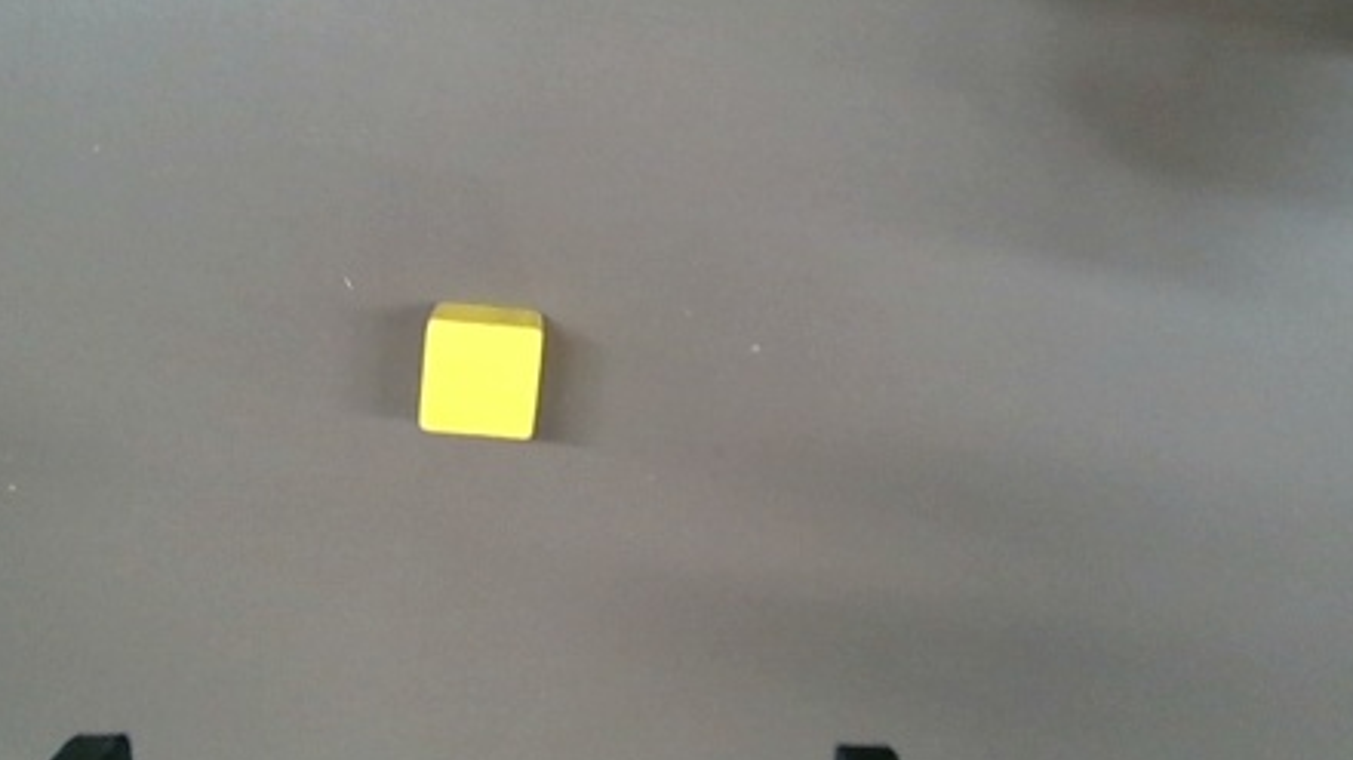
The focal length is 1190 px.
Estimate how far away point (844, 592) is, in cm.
58.5
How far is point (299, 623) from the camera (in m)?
0.589
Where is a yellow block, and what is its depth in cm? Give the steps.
Location: (481, 349)
Opposite edges: (476, 436), (487, 307)
Apparent size = √((487 - 476)² + (436 - 307)²) = 129 px
True size ≈ 5.6 cm
Depth = focal length · true size / apparent size = 1190 · 5.6 / 129 = 51.7 cm
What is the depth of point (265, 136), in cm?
54.3
